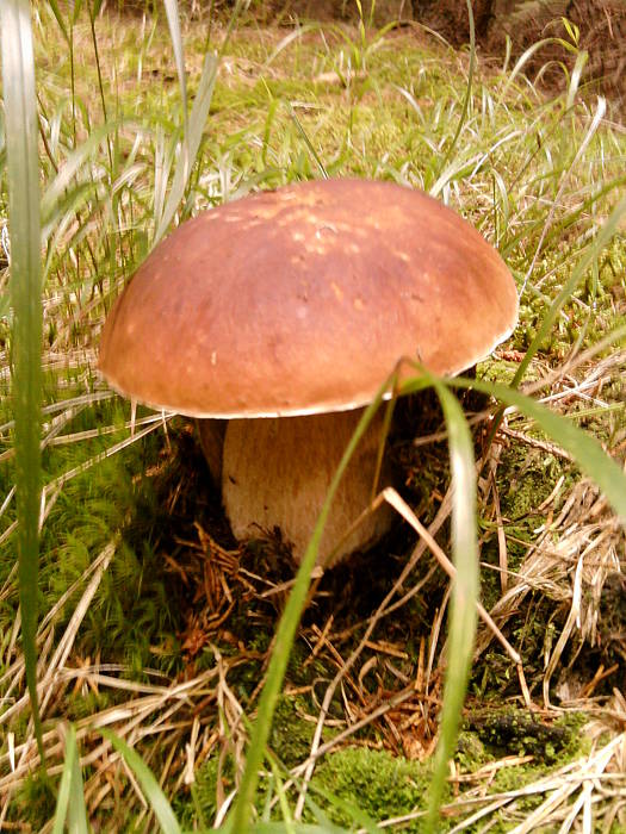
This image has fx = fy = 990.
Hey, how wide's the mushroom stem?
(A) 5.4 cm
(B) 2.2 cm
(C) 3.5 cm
A
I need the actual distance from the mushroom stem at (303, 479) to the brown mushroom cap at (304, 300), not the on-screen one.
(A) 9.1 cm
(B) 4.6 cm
A
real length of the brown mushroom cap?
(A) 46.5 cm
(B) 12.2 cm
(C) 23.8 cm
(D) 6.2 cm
B
